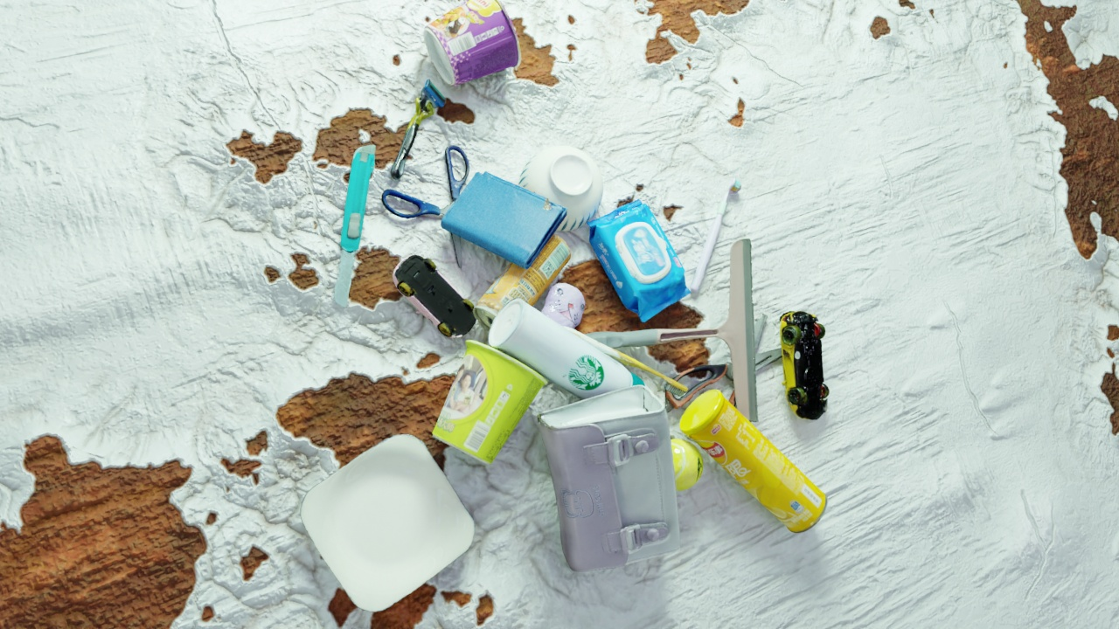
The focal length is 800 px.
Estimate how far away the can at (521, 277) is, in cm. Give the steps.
Edges: (562, 238), (485, 328)
Physical span across the line of sight ≈ 15.2 cm
Apparent span = √((562 − 485)² + (328 − 238)²) = 118 px
Depth = focal length × physical span ÷ apparent span = 800 × 15.2 ÷ 118 = 103.1 cm
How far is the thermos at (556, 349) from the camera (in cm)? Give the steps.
Edges: (499, 312), (627, 388)
Physical span across the line of sight ≈ 18.3 cm
Apparent span = √((627 − 499)² + (388 − 312)²) = 149 px
Depth = focal length × physical span ÷ apparent span = 800 × 18.3 ÷ 149 = 98.3 cm
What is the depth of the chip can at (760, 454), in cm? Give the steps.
Edges: (691, 402), (815, 523)
Physical span across the line of sight ≈ 22.7 cm
Apparent span = √((815 − 691)² + (523 − 402)²) = 173 px
Depth = focal length × physical span ÷ apparent span = 800 × 22.7 ÷ 173 = 105.0 cm
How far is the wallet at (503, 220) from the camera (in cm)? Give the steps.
Edges: (457, 197), (549, 240)
Physical span across the line of sight ≈ 13.0 cm
Apparent span = √((549 − 457)² + (240 − 197)²) = 102 px
Depth = focal length × physical span ÷ apparent span = 800 × 13.0 ÷ 102 = 102.0 cm
